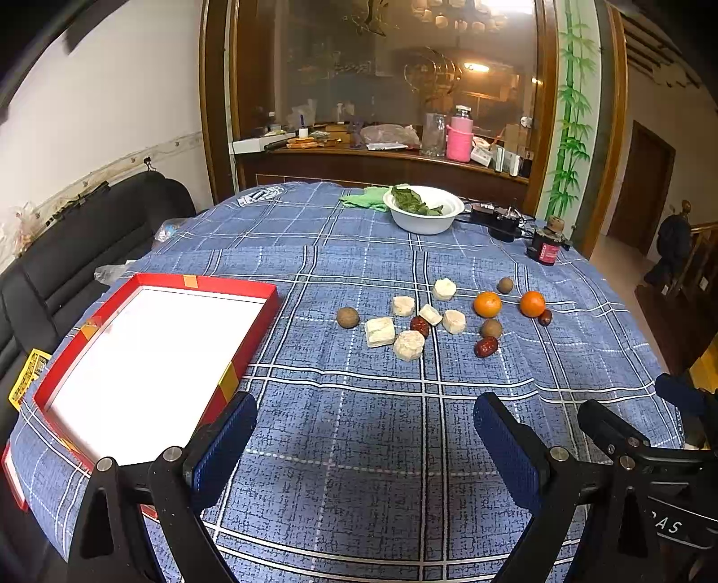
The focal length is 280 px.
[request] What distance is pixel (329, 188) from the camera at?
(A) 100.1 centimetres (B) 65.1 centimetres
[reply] B
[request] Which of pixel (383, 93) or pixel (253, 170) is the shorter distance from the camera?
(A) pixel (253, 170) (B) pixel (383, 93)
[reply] B
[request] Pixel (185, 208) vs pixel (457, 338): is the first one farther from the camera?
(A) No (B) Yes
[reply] B
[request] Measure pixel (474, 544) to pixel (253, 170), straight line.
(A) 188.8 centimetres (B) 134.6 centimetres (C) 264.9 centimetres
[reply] B
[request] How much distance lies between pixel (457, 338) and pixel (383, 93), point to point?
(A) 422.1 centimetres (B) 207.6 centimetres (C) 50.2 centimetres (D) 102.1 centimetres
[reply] D
